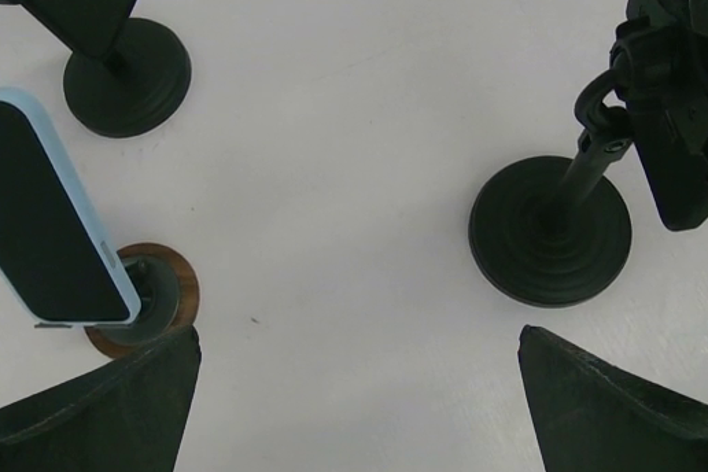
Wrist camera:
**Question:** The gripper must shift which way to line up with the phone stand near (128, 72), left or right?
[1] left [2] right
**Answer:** [1] left

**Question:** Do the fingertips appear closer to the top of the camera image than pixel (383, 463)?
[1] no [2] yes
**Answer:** [2] yes

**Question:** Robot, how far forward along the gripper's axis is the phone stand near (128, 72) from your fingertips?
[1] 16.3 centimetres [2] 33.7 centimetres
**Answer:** [2] 33.7 centimetres

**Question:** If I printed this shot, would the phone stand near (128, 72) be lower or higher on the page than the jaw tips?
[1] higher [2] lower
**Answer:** [1] higher

